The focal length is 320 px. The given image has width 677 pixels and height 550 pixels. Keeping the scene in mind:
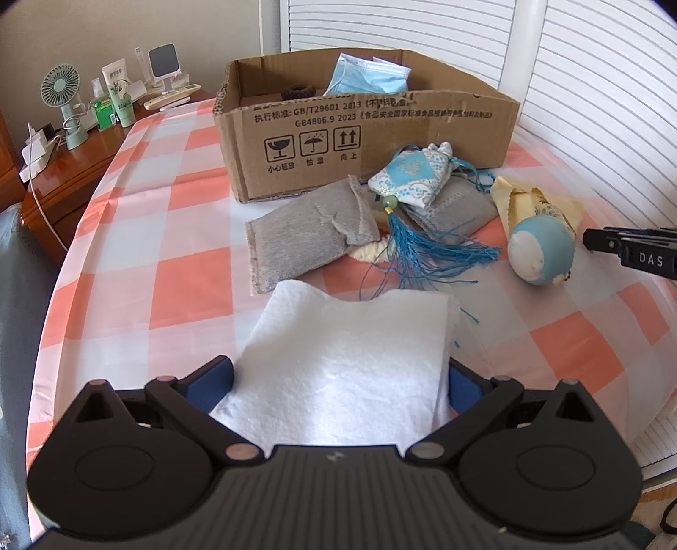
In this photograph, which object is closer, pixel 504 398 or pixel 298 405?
pixel 504 398

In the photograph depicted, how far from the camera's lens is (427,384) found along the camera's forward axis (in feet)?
0.40

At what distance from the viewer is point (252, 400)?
13.1 centimetres

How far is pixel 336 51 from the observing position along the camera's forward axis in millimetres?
351

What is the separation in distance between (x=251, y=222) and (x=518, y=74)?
0.47 meters

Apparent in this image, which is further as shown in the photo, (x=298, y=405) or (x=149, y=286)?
(x=149, y=286)

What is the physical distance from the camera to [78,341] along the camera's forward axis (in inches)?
6.11

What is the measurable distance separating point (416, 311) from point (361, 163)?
13.9 centimetres

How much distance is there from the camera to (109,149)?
1.467 feet

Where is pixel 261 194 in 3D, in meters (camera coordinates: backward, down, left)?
(-0.230, -0.069, 0.056)

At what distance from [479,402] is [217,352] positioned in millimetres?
133

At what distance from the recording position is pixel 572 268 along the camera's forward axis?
0.643ft

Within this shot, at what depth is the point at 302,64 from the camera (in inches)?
14.00

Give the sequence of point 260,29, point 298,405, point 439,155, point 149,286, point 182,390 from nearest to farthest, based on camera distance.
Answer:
point 182,390
point 298,405
point 149,286
point 439,155
point 260,29

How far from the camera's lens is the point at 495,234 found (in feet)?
0.71

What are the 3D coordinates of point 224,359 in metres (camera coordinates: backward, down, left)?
(-0.128, 0.032, 0.048)

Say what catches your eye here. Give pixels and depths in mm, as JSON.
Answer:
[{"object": "worktop", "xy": [140, 237], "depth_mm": 213}, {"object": "round blue-and-white toy", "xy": [540, 250], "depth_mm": 163}, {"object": "folded white towel", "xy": [351, 360], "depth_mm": 138}, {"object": "open cardboard box", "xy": [372, 140], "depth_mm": 218}, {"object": "blue-and-white sachet", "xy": [408, 180], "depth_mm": 199}]

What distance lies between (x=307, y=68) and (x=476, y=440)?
1.495 feet
